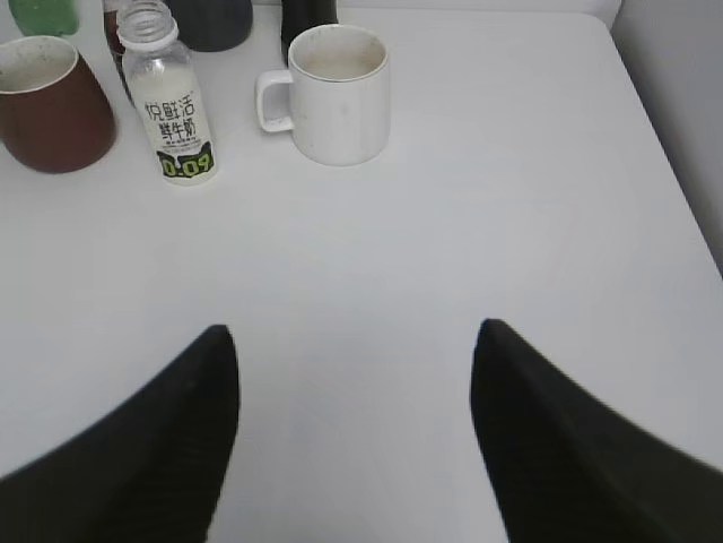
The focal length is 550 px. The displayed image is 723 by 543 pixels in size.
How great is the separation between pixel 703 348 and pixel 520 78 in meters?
0.307

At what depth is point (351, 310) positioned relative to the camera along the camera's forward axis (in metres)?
0.399

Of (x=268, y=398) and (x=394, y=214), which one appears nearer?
(x=268, y=398)

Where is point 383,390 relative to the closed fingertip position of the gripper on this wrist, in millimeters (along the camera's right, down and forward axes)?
(14, 66, 242)

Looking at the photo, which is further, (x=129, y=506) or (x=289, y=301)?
(x=289, y=301)

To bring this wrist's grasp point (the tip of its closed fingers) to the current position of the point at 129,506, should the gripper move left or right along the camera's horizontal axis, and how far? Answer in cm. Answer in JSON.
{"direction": "left", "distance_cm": 2.7}

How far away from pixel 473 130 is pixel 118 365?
355 mm

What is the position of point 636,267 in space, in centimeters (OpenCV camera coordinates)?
(20.7, 1.2, 42.6)

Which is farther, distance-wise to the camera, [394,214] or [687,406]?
[394,214]

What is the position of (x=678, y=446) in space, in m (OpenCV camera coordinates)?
(0.194, 0.120, 0.346)

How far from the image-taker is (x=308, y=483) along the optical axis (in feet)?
1.080

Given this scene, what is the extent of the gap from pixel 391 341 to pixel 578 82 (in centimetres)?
34.9

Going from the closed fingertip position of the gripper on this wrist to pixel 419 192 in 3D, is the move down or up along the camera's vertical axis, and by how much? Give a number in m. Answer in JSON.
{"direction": "up", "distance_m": 0.075}

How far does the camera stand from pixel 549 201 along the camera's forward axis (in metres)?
0.464

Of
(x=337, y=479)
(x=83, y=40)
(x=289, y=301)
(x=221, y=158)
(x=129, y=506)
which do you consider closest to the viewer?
(x=129, y=506)

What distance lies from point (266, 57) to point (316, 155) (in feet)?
0.543

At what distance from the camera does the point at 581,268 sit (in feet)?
1.392

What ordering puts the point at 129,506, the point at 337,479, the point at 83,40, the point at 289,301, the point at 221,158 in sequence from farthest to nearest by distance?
the point at 83,40 → the point at 221,158 → the point at 289,301 → the point at 337,479 → the point at 129,506

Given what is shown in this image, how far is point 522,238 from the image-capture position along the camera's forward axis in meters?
0.441

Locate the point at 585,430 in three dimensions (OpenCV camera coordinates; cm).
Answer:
(3.1, 2.5, 7.8)

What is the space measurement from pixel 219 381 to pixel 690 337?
1.265 ft

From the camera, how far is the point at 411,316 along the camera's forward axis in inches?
15.63

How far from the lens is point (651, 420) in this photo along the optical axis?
0.356 meters

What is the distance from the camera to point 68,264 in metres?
0.419

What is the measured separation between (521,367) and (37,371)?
0.369 metres

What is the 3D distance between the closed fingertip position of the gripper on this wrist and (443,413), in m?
0.252

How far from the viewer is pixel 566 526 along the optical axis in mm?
73
